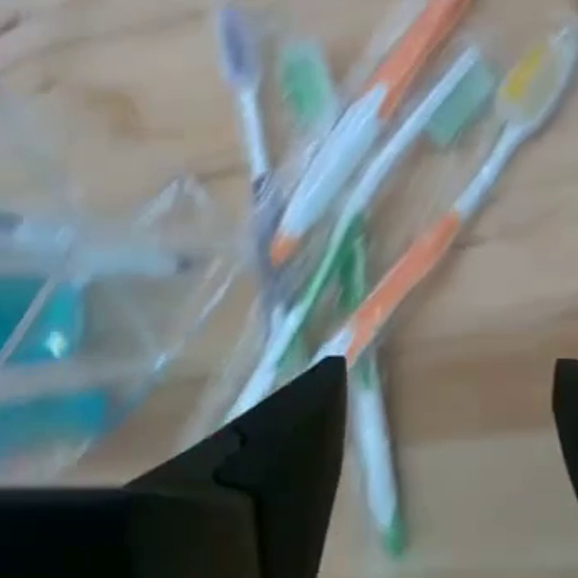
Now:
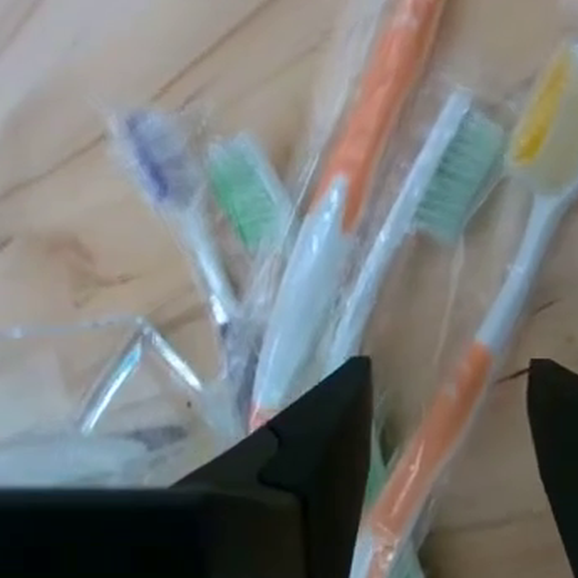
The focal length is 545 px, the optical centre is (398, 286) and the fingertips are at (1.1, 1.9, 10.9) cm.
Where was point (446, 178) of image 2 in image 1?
[453, 101]
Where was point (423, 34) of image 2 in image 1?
[458, 5]
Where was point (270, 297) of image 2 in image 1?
[308, 160]
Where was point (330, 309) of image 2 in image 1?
[357, 169]
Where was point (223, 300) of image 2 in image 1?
[262, 161]
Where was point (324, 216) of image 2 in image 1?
[369, 105]
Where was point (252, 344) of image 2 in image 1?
[283, 194]
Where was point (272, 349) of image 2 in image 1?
[307, 193]
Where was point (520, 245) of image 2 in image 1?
[491, 154]
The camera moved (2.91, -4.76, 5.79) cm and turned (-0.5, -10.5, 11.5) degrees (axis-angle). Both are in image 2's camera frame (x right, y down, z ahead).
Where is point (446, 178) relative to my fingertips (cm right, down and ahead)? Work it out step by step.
Same point in image 1: (453, 101)
Lens distortion: small
Without the rotation = (453, 101) rotated by (0.5, 10.5, -11.5) degrees = (516, 72)
Disparity in y = 72 - 178 = -106 px
Pixels from centre = 72 - 286 = -214 px
Depth = (focal length * move down - pixels from centre * move ahead) / disparity = (545 * (-4.76) - (-214) * 5.79) / (-106) = (-2594.2 - (-1239.06)) / (-106) = -1355.14 / (-106) = 12.8 cm
Right of the camera = (x - centre x) * depth / focal length = (446 - 398) * 12.8 / 545 = 1.1 cm
Down from the camera = (y - centre y) * depth / focal length = (178 - 286) * 12.8 / 545 = -2.5 cm
Offset = (right, down, depth) - fingertips = (1.1, -2.5, 12.8) - (1.1, 1.9, 10.9) = (0.0, -4.4, 1.9) cm
Between the fingers? no
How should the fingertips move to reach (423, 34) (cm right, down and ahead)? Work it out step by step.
Same point in image 1: (458, 5)
Lens distortion: small
Without the rotation = (458, 5) rotated by (0.5, 10.5, -11.5) degrees = (501, -26)
Disparity in x = 501 - 423 = 78 px
Pixels from centre = 501 - 398 = 103 px
Depth = (focal length * move right - pixels from centre * move ahead) / disparity = (545 * 2.91 - 103 * 5.79) / 78 = (1585.95 - 596.37) / 78 = 989.58 / 78 = 12.7 cm
Right of the camera = (x - centre x) * depth / focal length = (423 - 398) * 12.7 / 545 = 0.6 cm
Down from the camera = (y - centre y) * depth / focal length = (34 - 286) * 12.7 / 545 = -5.9 cm
Offset = (right, down, depth) - fingertips = (0.6, -5.9, 12.7) - (1.1, 1.9, 10.9) = (-0.5, -7.8, 1.8) cm
Between the fingers? no
